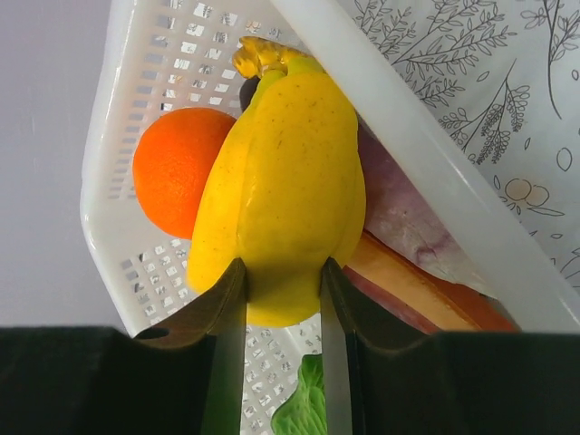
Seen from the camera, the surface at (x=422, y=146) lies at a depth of 86 mm.
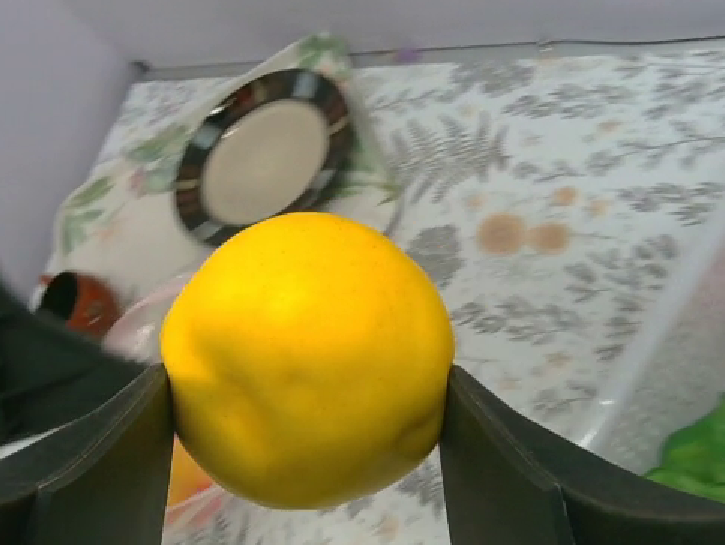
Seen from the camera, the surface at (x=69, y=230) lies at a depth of 776 mm.
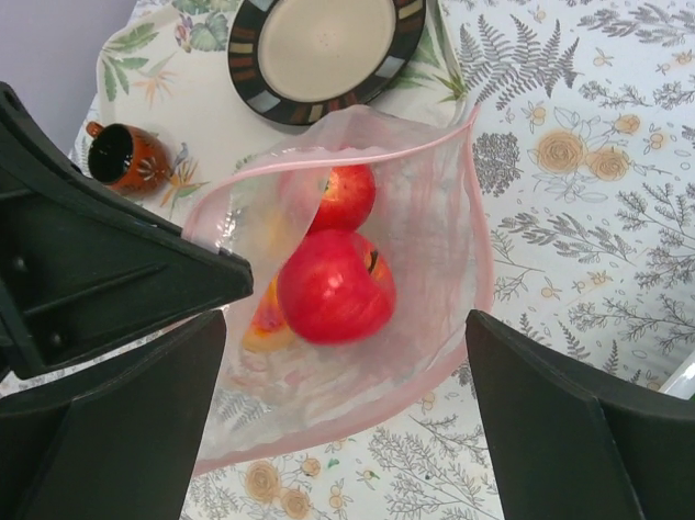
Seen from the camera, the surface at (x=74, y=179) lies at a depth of 158 mm.
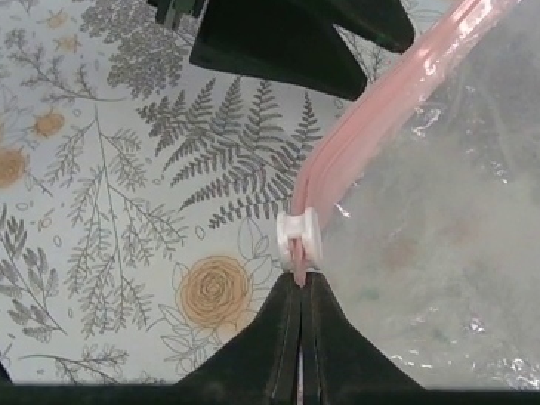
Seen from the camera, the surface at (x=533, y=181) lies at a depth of 281 mm.
